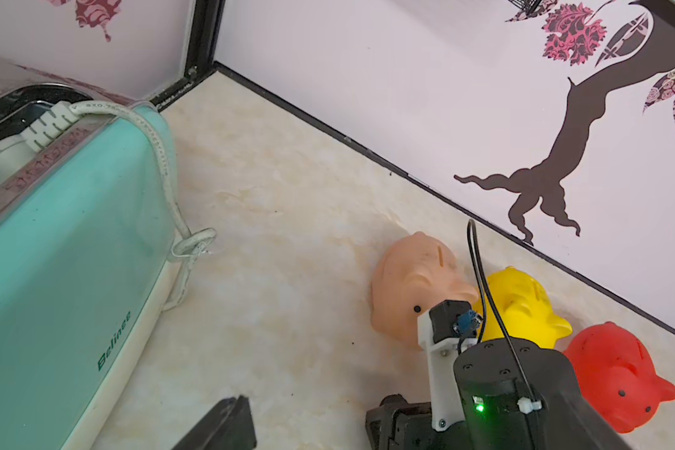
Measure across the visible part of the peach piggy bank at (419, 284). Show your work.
Physical size ≈ 11.6 cm
Edge pixels: (371, 322), (455, 257)
Size in the image = √((455 - 371)² + (322 - 257)²) = 106 px
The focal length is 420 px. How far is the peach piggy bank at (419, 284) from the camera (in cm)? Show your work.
Distance = focal length · physical size / size in the image = 420 · 11.6 / 106 = 46.0 cm
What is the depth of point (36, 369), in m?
0.217
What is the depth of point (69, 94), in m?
0.273
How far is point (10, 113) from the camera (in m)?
0.246
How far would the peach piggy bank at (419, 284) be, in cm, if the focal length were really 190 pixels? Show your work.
Distance = focal length · physical size / size in the image = 190 · 11.6 / 106 = 20.8 cm
